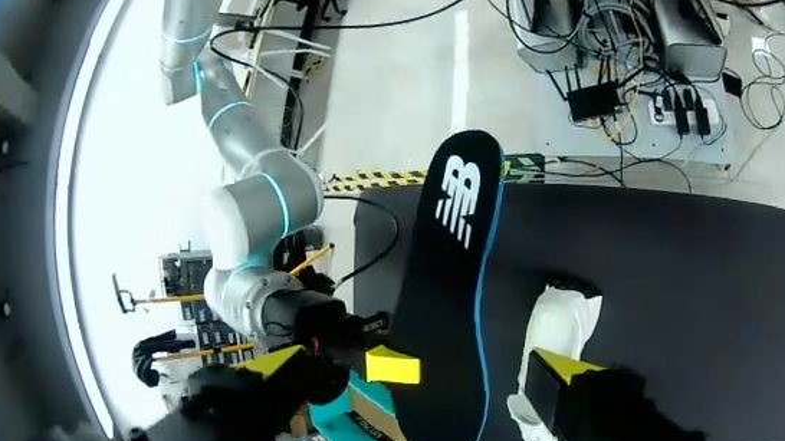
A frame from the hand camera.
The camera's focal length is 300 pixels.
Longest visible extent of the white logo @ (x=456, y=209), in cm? close to 4.8 centimeters
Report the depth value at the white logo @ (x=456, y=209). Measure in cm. About 19.6 centimeters from the camera.
